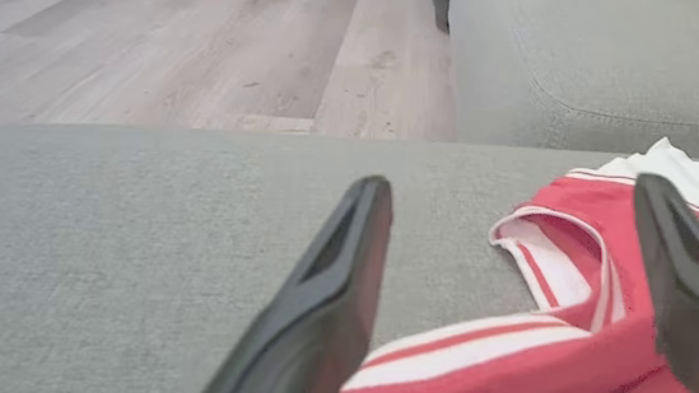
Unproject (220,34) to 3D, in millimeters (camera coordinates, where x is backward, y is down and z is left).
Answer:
(-1626, -402, 308)

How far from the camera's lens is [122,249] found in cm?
28.5

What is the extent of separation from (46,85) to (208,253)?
3.871 ft

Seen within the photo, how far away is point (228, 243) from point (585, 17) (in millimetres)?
582

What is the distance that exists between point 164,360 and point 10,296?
0.239 ft

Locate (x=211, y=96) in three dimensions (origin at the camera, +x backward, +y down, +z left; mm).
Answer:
(-1304, -200, 260)

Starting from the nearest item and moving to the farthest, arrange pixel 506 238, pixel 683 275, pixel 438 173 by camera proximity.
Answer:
pixel 683 275, pixel 506 238, pixel 438 173

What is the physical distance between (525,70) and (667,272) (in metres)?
0.583

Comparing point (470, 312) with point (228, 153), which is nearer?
point (470, 312)

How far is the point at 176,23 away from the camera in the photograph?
1.668 metres

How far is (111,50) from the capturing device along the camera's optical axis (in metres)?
1.490

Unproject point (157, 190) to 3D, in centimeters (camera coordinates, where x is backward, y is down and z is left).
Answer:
(-33.0, -0.4, 8.9)

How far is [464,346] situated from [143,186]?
0.207 metres

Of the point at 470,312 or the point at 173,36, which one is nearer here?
the point at 470,312

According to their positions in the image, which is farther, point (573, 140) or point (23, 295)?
point (573, 140)

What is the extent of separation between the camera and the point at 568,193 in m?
0.287

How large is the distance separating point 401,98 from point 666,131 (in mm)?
847

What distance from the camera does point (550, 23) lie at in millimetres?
704

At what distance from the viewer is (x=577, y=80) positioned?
22.32 inches

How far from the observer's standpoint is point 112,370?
0.744 feet

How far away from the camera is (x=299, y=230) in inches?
11.47

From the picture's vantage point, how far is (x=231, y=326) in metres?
0.241

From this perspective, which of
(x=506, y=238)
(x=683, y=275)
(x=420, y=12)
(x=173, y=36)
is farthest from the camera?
(x=420, y=12)
